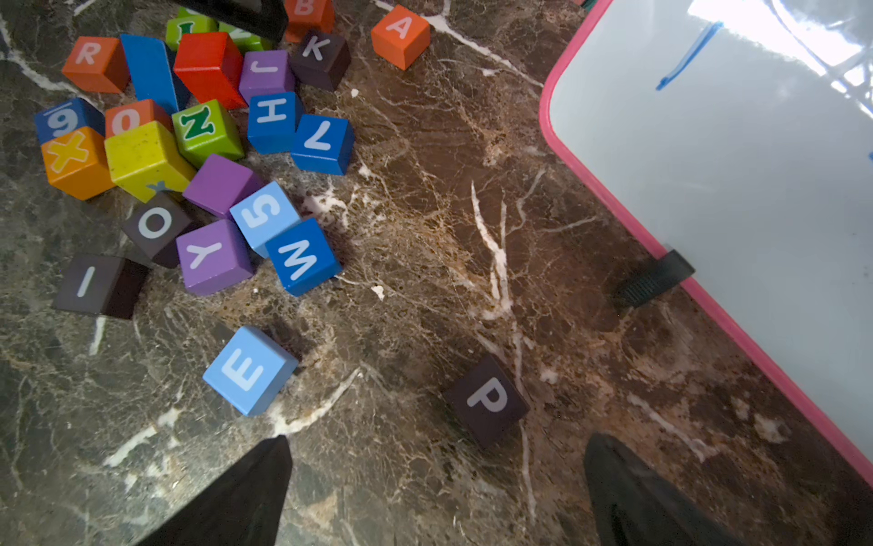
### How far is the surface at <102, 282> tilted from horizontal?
around 2°

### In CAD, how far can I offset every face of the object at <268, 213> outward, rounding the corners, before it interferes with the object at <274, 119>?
around 3.1 centimeters

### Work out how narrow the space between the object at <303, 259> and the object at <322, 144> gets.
around 3.6 centimeters

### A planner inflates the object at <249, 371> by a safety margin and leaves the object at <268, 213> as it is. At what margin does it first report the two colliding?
around 3.9 centimeters

